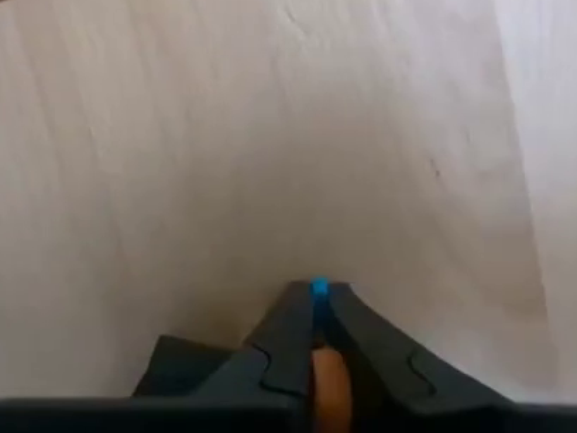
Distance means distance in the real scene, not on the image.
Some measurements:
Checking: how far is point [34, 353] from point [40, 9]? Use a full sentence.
The actual distance between point [34, 353] and point [40, 9] is close to 8.5 cm.

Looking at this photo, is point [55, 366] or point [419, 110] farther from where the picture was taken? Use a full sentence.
Of point [55, 366] and point [419, 110], the camera is farther from point [55, 366].

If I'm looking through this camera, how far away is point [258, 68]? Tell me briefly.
The distance between the lens and point [258, 68] is 9.8 cm.

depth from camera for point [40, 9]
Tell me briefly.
The depth of point [40, 9] is 10.1 cm.

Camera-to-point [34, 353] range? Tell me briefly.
The picture puts point [34, 353] at a depth of 11.7 cm.

